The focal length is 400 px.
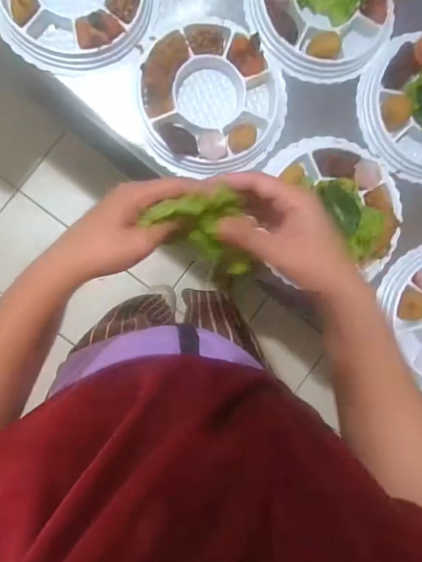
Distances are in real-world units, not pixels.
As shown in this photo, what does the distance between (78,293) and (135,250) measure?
3.361 feet

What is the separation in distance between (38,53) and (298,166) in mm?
393

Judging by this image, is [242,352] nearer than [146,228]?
No

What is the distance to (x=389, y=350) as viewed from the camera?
307 mm

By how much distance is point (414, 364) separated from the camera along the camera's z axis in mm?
612

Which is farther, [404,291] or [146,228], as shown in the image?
[404,291]

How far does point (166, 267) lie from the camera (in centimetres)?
136.6

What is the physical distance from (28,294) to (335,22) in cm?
60.7

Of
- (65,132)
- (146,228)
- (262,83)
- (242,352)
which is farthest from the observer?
(65,132)

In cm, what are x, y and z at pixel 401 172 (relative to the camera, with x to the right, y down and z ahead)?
(29.5, -16.9, 62.5)

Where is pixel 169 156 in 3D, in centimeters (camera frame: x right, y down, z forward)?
(-5.8, -17.4, 54.7)

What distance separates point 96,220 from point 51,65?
0.382m

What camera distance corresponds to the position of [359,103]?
23.98 inches

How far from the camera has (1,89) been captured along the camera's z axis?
3.880 ft

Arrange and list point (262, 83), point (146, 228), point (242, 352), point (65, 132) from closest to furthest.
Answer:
point (146, 228), point (242, 352), point (262, 83), point (65, 132)

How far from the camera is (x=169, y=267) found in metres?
1.366

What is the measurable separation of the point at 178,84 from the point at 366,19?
0.960 feet

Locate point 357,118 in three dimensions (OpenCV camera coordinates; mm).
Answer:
(224, -251, 615)

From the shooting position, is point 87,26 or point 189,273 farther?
point 189,273

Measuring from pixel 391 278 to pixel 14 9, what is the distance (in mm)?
646

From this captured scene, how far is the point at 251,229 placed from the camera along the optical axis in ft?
0.975

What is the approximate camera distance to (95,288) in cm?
126.6

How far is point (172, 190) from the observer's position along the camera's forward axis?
0.304m
